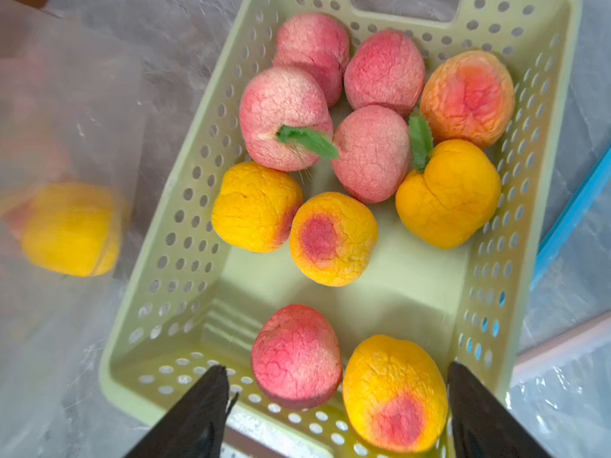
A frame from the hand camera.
> With x increasing rightward, is the step dx from the yellow peach at pixel (x=67, y=230) to the image centre positive?
A: yes B: no
A: yes
> Drag the basket at pixel (x=530, y=108) horizontally toward the nearest side edge of the frame. Which of its sides is at the front, left or right?
A: left B: right
B: right
